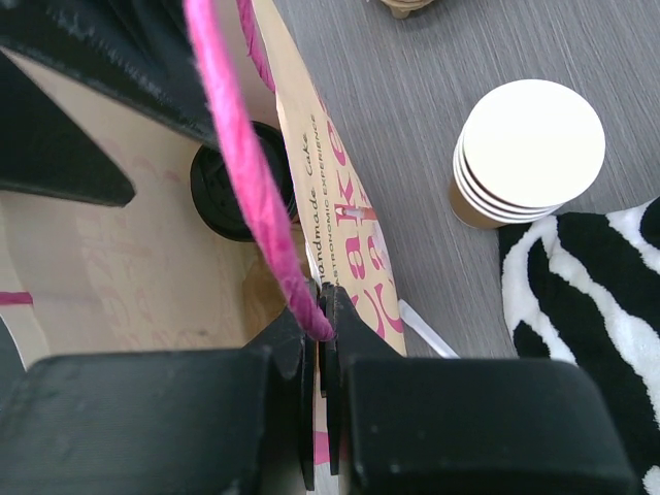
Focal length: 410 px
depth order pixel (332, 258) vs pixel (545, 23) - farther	Pixel (545, 23)
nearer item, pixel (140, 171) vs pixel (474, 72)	Pixel (140, 171)
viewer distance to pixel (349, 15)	16.9 inches
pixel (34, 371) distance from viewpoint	1.4 inches
